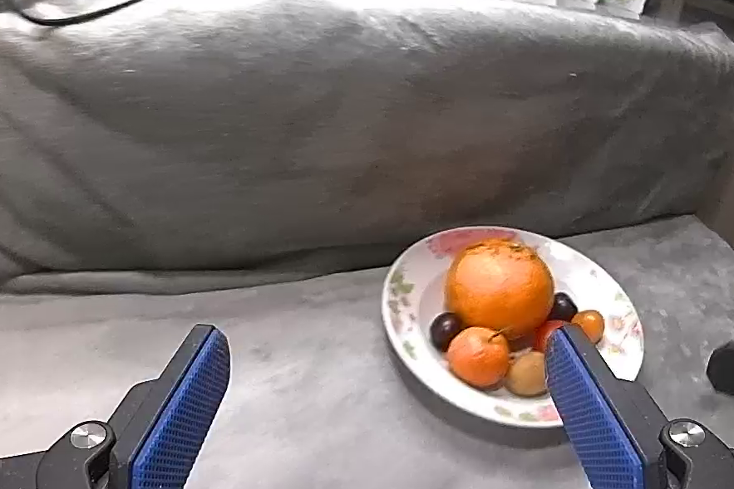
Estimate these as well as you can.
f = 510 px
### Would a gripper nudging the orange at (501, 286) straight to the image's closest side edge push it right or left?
right

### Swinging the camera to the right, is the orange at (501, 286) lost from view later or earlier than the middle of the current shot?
later

